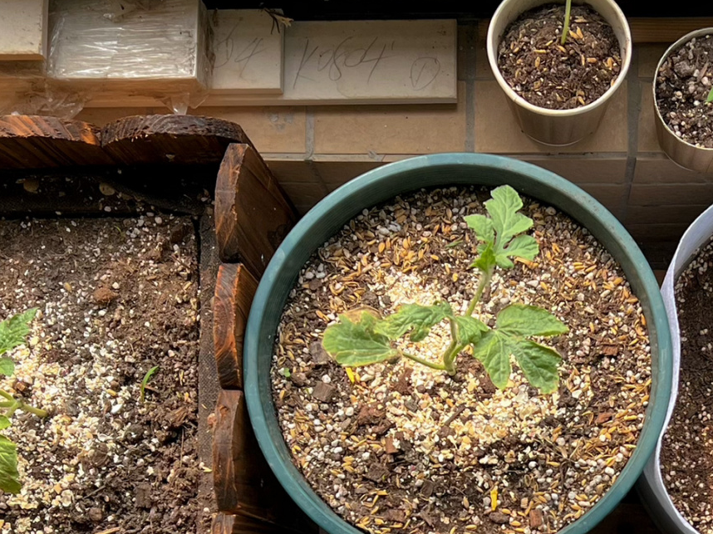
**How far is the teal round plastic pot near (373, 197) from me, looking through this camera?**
95.5 centimeters.

